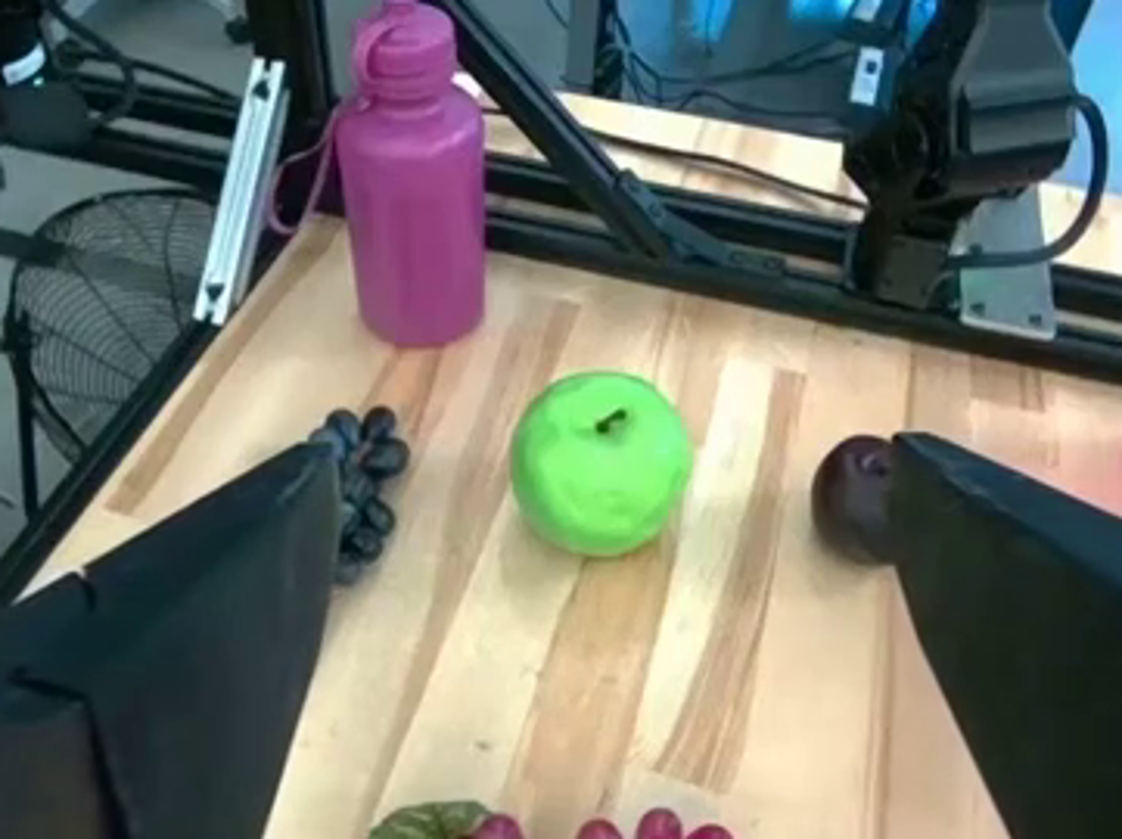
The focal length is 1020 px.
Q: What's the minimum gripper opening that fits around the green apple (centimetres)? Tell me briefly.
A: Somewhere near 7.7 centimetres.
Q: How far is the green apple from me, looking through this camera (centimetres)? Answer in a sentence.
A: It's about 42.6 centimetres away.
